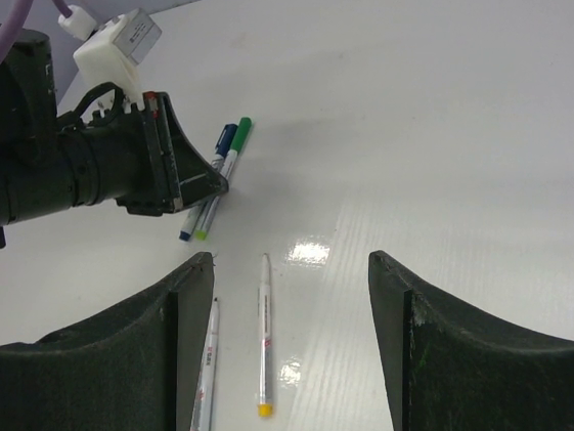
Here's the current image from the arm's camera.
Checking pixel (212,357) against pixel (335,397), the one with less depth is pixel (335,397).
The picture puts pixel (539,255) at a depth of 25.7 centimetres.
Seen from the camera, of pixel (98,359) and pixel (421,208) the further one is pixel (421,208).
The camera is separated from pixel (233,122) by 46.3 centimetres.
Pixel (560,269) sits 24.8 centimetres from the camera.
